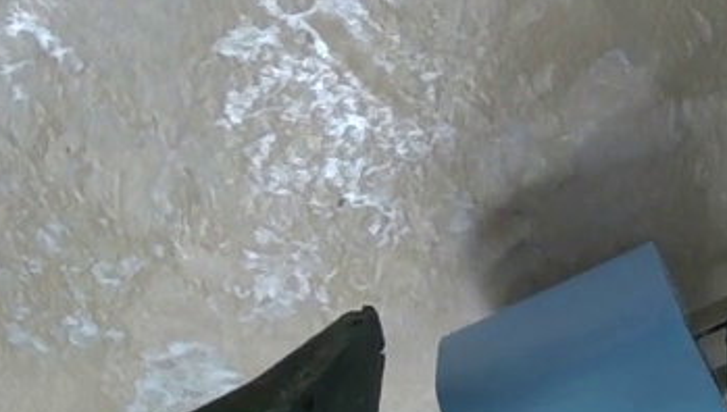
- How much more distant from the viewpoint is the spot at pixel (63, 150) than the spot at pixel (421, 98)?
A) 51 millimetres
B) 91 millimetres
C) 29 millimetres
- C) 29 millimetres
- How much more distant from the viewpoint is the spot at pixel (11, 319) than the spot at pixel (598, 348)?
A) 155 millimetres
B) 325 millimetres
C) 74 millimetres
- C) 74 millimetres
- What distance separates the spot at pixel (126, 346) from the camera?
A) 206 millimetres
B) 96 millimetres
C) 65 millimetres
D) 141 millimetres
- A) 206 millimetres
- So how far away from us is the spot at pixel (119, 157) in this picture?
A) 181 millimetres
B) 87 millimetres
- A) 181 millimetres
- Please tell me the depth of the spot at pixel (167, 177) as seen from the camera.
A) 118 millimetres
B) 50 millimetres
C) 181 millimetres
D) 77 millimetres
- C) 181 millimetres
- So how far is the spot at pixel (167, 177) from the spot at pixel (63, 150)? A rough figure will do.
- 20 millimetres
